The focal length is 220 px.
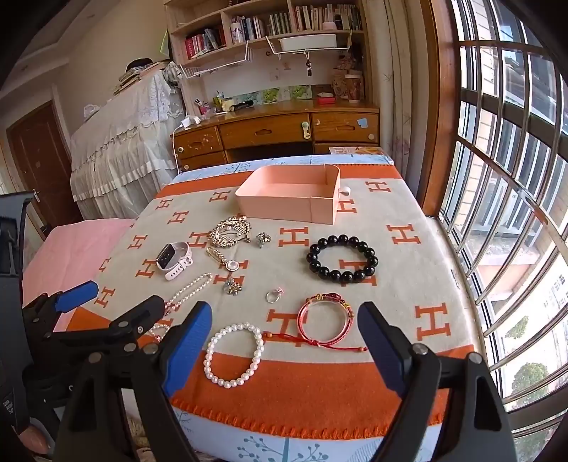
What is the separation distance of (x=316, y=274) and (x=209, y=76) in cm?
169.7

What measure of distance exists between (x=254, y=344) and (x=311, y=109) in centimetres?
101.7

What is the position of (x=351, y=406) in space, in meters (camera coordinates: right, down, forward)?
(0.061, 0.150, 0.154)

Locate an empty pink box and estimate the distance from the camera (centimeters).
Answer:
[289, 199], 33.6 centimeters

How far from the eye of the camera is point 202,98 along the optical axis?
49.60 inches

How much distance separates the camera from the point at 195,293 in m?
0.281

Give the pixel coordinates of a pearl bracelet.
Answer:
[233, 356]

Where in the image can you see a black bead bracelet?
[342,257]

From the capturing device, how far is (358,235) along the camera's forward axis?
31.6 cm

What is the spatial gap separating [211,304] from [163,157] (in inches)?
51.45

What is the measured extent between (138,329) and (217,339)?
0.425 feet

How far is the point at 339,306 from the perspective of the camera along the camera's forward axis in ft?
0.778

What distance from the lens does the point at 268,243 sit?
0.333 m

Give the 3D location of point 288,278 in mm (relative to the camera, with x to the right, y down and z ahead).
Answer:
(5, 43, 278)

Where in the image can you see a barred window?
[504, 212]

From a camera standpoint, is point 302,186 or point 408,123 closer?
point 302,186

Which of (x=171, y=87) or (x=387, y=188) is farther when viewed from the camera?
(x=171, y=87)

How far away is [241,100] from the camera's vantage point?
132.1 centimetres

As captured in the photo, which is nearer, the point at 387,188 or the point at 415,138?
the point at 387,188

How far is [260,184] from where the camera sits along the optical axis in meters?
0.447

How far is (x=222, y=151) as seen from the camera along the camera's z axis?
1114 millimetres

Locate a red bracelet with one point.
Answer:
(325, 323)
